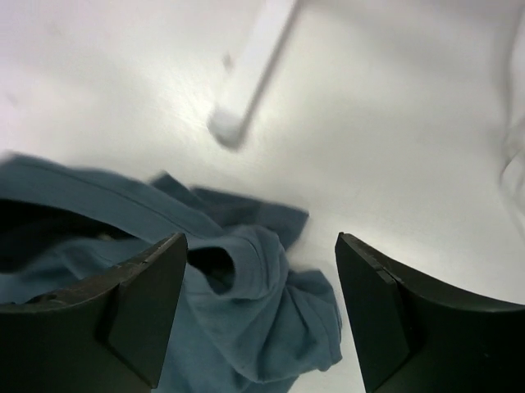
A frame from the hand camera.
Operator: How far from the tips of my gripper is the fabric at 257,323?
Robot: about 10.8 centimeters
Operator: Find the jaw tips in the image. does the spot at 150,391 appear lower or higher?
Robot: lower
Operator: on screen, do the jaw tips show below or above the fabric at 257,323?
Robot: above
